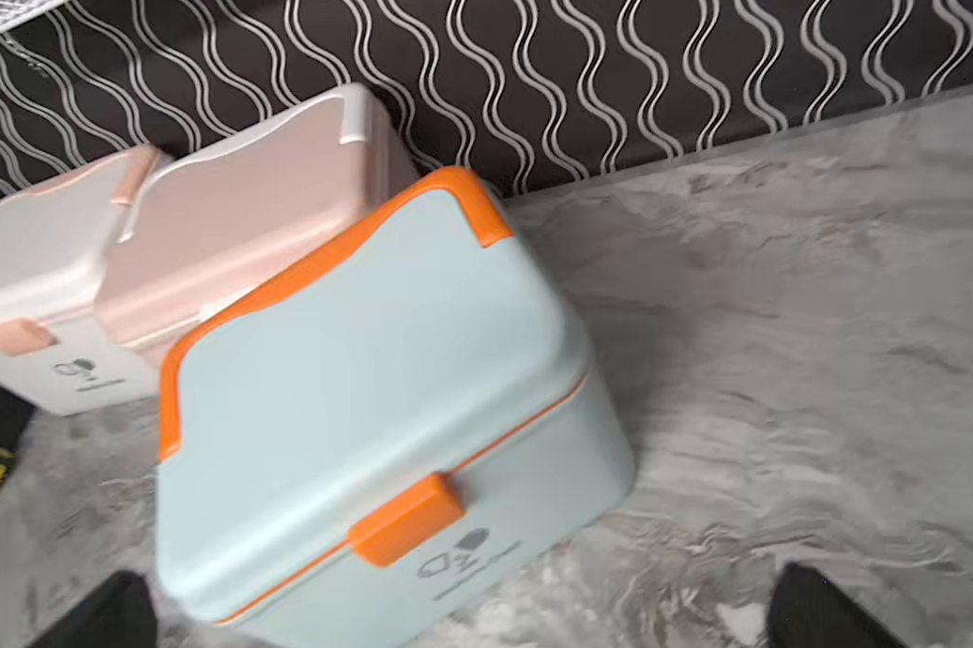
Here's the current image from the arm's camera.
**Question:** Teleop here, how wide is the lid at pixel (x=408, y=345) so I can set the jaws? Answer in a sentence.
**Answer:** In reality, the lid at pixel (x=408, y=345) is 210 mm wide.

